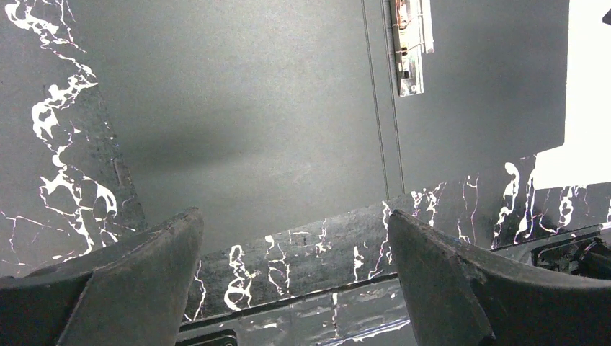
For the folder at (274, 122), what's the left/right correction for the gripper (inches)?

left: 0.8 inches

Tell me the gap between the fingertips and the clip at (409, 50). Use inches.

approx. 9.3 inches

